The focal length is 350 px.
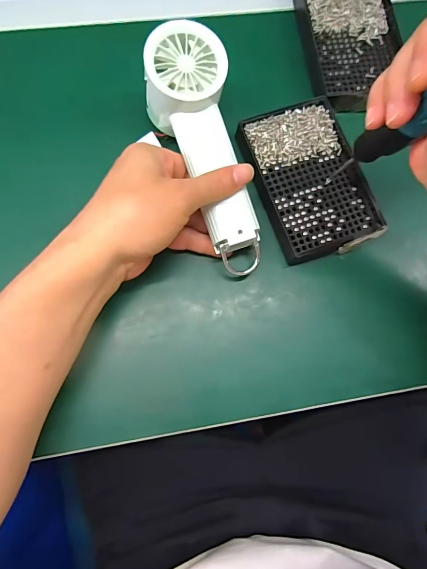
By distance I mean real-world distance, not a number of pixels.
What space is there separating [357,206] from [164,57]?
0.203 metres

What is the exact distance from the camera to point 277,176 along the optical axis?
0.318m

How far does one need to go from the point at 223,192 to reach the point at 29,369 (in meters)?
0.180

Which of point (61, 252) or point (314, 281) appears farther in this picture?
point (314, 281)

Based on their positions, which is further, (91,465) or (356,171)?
(91,465)

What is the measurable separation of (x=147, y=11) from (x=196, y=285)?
1.095 feet

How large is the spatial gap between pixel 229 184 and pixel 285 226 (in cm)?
7.2

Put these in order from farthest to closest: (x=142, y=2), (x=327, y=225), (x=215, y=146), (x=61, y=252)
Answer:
(x=142, y=2) → (x=327, y=225) → (x=215, y=146) → (x=61, y=252)

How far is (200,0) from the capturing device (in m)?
0.401

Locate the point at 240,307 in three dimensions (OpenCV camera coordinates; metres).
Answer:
(0.024, 0.020, 0.305)

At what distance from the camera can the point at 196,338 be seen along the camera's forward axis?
298 millimetres

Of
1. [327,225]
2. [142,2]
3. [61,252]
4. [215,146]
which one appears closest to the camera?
[61,252]

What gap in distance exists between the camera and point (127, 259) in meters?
0.238

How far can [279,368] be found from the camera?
0.997 ft

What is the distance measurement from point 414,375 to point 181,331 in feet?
0.683

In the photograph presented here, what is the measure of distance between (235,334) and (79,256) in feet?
0.477

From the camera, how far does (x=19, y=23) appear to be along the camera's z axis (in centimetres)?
37.4

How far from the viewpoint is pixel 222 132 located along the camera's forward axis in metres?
0.288

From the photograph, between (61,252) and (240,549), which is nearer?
(61,252)

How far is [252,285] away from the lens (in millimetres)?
311

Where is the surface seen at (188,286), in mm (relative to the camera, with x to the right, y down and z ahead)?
(-22, 2, 306)

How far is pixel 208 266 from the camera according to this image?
313 millimetres

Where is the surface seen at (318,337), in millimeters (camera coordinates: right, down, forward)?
(94, 48, 317)
